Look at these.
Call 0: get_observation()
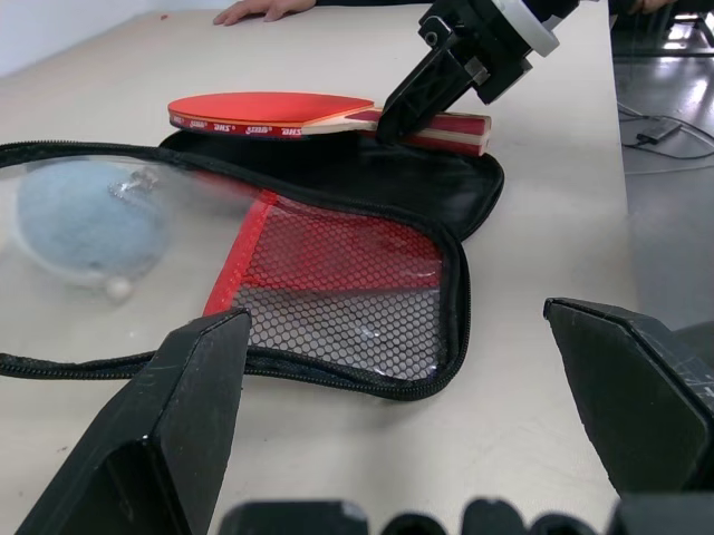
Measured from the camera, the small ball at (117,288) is 23.6 cm away.
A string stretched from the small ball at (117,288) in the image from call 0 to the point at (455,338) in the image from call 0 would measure 17.8 cm.
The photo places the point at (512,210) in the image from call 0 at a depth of 26.7 cm.
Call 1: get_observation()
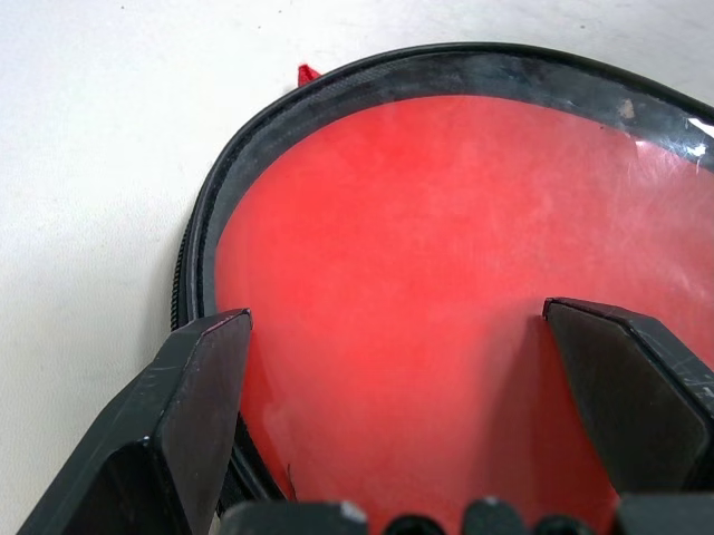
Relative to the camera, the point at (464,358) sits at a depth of 10.2 cm.
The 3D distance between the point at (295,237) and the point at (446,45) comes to 8.8 cm.
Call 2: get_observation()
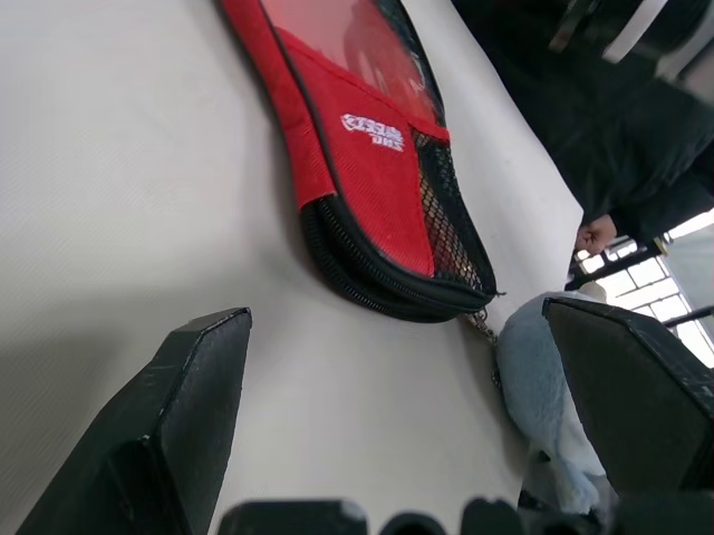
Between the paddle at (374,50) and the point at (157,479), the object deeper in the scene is the paddle at (374,50).
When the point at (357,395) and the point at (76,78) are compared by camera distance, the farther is the point at (357,395).
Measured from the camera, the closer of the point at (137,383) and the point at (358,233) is the point at (137,383).
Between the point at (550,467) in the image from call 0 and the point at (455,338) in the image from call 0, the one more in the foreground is the point at (550,467) in the image from call 0.
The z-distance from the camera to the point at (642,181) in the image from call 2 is 80.2 cm.
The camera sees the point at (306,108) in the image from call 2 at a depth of 17.9 cm.
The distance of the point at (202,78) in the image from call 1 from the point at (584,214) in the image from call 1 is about 14.5 cm.
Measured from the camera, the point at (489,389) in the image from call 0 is 18.2 cm away.
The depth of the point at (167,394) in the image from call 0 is 6.3 cm.
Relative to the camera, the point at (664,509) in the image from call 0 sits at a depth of 4.7 cm.
